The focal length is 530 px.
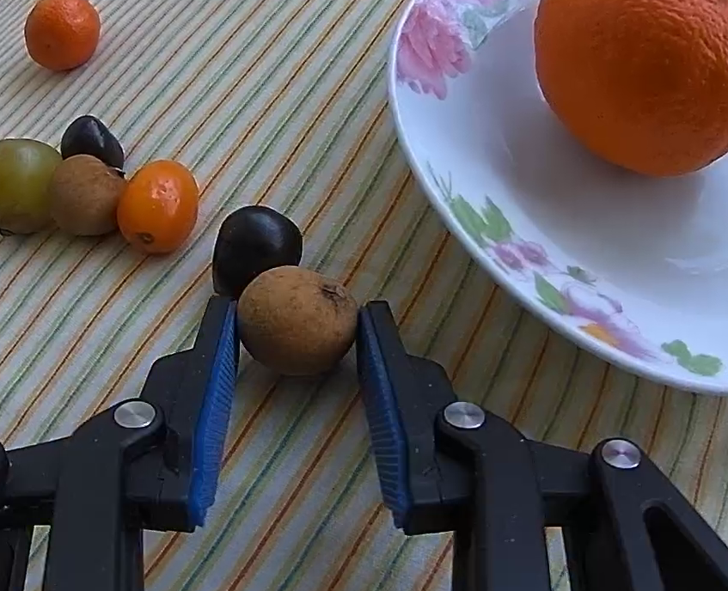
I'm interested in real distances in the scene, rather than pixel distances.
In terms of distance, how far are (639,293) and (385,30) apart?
0.136 meters

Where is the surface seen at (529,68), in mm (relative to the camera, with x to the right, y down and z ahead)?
(57, -72, 159)

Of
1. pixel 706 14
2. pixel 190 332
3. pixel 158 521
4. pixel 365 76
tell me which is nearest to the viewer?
pixel 158 521

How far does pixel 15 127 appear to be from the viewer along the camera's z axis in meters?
0.184

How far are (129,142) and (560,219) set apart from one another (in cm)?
14.8

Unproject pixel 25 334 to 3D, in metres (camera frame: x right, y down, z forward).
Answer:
(-0.102, 0.017, 0.139)

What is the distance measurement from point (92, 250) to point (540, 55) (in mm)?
148

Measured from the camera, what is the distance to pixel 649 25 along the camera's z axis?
0.101m

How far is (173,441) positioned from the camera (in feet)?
0.255

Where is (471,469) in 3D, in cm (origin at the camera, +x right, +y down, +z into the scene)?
(1.7, 2.7, 7.9)

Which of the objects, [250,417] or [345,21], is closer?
[250,417]

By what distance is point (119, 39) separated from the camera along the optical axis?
0.667ft

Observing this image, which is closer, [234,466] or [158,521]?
[158,521]

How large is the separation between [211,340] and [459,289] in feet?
0.226

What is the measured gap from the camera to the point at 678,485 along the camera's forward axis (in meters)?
0.112

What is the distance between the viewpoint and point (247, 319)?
0.380 feet

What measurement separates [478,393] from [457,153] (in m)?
0.061

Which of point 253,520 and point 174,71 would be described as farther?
point 174,71

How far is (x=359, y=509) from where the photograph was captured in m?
0.116

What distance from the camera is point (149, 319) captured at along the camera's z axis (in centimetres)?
14.0

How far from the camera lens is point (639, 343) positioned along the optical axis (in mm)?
101

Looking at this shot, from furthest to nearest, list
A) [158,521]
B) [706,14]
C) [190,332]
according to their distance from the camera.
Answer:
1. [190,332]
2. [706,14]
3. [158,521]

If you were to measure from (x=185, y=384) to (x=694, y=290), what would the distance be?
12.6cm
